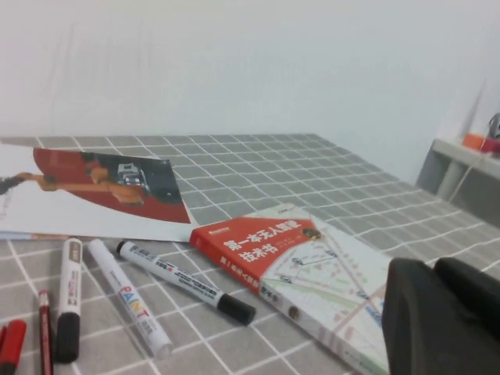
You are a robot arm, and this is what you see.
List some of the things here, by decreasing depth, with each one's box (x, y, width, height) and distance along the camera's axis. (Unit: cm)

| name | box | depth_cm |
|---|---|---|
| orange object | [462, 133, 24, 18] | 138.6 |
| red and white book | [0, 145, 196, 96] | 52.4 |
| red and white book | [190, 204, 200, 171] | 47.0 |
| white paint marker | [116, 241, 139, 85] | 40.0 |
| white paint marker | [88, 239, 85, 119] | 34.8 |
| white paint marker | [55, 238, 28, 125] | 34.2 |
| red pen | [39, 291, 14, 84] | 34.2 |

